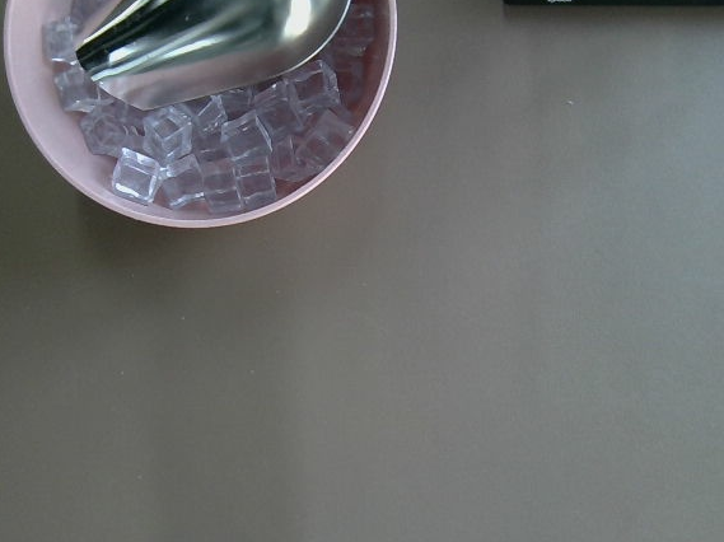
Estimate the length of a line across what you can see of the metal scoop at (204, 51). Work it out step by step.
True size: about 13.5 cm
Edges: (76, 51), (318, 51)
Apparent size = 318 - 76 = 242 px
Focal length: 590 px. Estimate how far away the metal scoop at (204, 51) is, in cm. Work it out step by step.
Depth = focal length * true size / apparent size = 590 * 13.5 / 242 = 32.9 cm
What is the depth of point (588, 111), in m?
0.391
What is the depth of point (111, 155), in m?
0.350
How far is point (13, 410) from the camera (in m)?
0.401
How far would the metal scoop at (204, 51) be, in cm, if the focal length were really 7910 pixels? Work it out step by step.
Depth = focal length * true size / apparent size = 7910 * 13.5 / 242 = 441.3 cm
